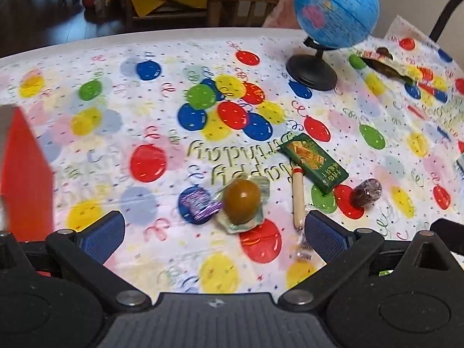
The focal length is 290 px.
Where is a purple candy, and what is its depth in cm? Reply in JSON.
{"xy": [197, 202], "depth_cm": 29.4}
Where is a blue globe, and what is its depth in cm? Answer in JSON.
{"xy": [337, 5], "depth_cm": 33.5}
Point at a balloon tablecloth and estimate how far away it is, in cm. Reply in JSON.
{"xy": [142, 74], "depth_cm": 42.3}
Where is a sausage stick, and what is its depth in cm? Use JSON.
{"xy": [297, 198], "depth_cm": 30.7}
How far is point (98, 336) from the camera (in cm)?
4.5
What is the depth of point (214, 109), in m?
0.388
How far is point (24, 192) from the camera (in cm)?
19.5
